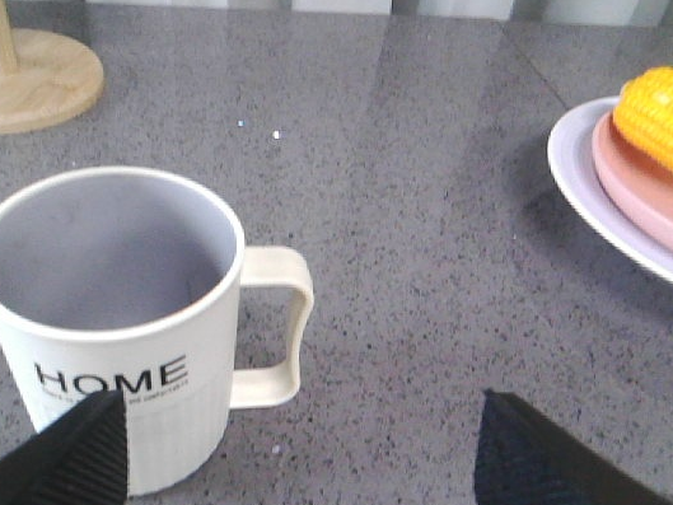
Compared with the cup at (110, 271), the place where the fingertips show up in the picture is lower.
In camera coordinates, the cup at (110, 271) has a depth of 26 centimetres.
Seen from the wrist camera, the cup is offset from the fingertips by 8 centimetres to the left.
